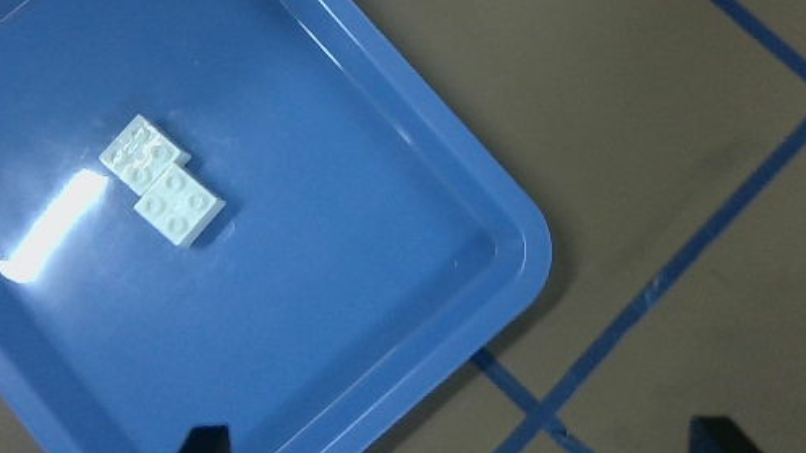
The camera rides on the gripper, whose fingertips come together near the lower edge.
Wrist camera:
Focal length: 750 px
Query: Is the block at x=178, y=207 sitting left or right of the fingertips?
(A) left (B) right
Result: (A)
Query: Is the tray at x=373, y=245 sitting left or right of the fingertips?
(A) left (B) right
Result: (A)
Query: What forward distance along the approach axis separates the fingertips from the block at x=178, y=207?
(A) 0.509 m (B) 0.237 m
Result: (B)
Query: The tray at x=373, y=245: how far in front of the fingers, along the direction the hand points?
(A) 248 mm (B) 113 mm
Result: (A)
